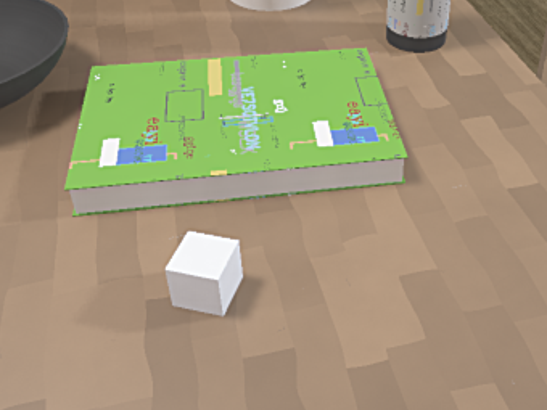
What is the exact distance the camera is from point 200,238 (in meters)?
0.400

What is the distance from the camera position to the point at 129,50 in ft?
2.032

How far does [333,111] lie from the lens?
1.631ft

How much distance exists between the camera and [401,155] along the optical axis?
45.6 cm

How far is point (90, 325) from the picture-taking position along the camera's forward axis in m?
0.398

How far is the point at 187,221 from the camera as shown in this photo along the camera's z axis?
17.91 inches

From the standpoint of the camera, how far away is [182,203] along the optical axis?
46.6 cm
